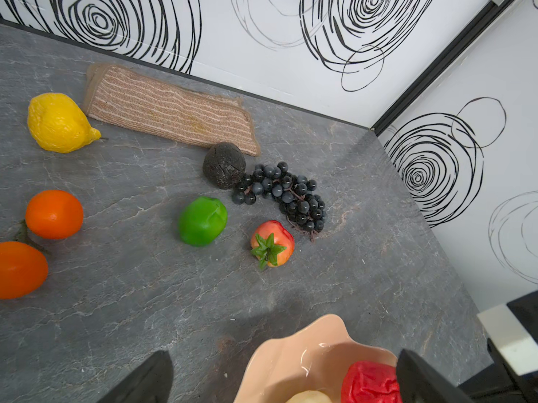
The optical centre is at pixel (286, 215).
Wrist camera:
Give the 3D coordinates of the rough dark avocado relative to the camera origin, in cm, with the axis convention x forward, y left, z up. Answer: (32.9, 8.3, 7.3)
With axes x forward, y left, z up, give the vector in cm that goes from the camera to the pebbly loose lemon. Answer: (24.5, 23.0, 9.4)
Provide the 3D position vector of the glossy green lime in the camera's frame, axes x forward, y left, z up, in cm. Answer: (27.9, 9.5, 0.1)
